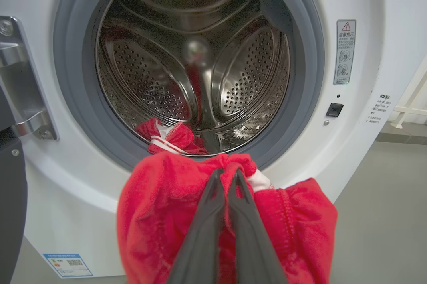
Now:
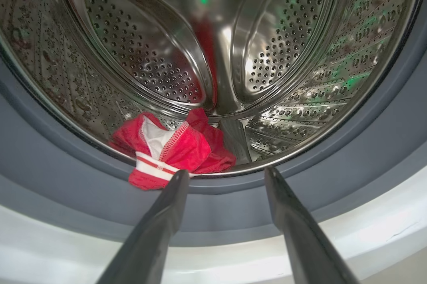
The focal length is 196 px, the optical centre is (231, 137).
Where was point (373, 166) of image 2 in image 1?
[272, 143]
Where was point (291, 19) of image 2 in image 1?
[252, 67]
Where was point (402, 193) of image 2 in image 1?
[290, 159]
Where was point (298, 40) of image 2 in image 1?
[257, 81]
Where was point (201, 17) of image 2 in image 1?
[191, 63]
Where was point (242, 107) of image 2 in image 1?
[219, 125]
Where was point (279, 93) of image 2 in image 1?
[245, 116]
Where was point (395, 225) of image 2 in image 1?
[294, 182]
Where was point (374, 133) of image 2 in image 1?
[274, 128]
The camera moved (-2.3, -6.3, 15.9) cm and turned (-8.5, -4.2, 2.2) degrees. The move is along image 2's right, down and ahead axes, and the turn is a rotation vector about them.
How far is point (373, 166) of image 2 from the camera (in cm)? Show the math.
In image 1: (272, 143)
Lens distortion: small
With the camera's turn undone = (272, 143) rotated by (8.5, 4.2, -2.2) degrees = (287, 112)
Shift in x = 287 − 373 = -86 px
Pixels from centre = 287 − 231 = 56 px
Depth = (focal length × move right − pixels from centre × move ahead) ÷ shift = (196 × (-2.3) − 56 × 15.9) ÷ (-86) = (-450.8 − 890.4) ÷ (-86) = -1341.2 ÷ (-86) = 15.6 cm
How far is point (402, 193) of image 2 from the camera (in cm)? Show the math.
In image 1: (290, 159)
Lens distortion: too large to triangulate
Estimated depth ≈ 16.0 cm
